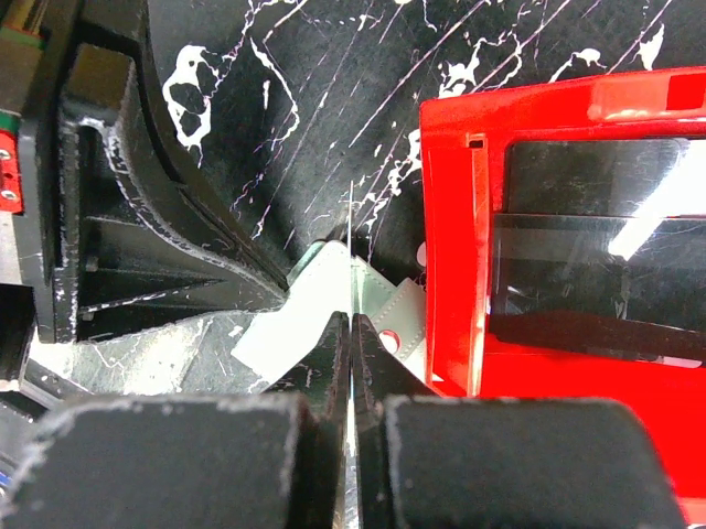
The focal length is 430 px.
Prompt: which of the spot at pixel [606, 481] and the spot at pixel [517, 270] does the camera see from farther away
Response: spot at pixel [517, 270]

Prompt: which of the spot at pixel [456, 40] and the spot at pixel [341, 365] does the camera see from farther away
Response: spot at pixel [456, 40]

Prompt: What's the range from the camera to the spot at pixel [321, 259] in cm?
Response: 18.4

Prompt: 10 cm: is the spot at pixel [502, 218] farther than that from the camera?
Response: yep

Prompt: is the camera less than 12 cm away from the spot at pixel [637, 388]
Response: nope

